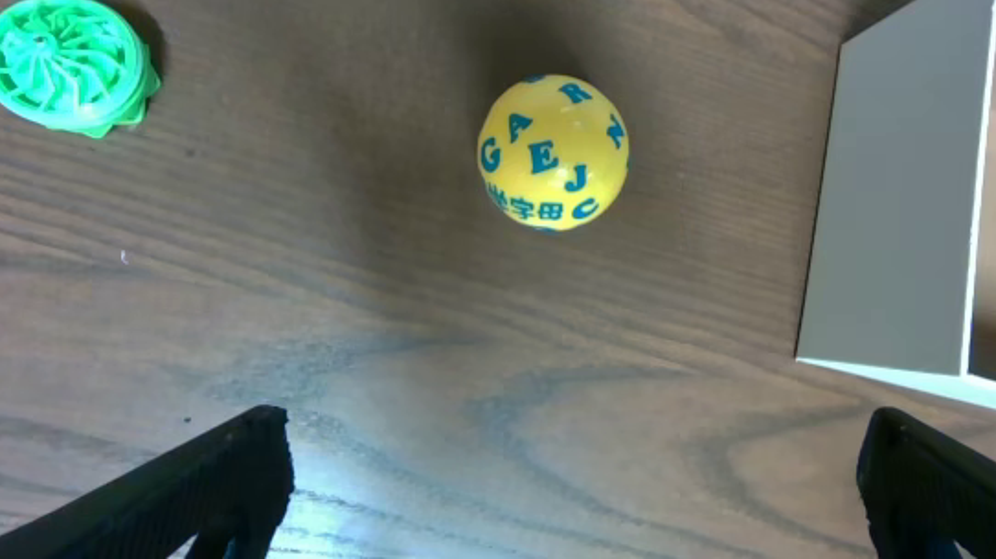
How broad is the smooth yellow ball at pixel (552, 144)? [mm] About 61 millimetres across.
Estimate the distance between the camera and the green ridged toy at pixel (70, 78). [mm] 224 millimetres, roughly.
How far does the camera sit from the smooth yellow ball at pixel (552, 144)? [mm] It's roughly 230 millimetres from the lens.
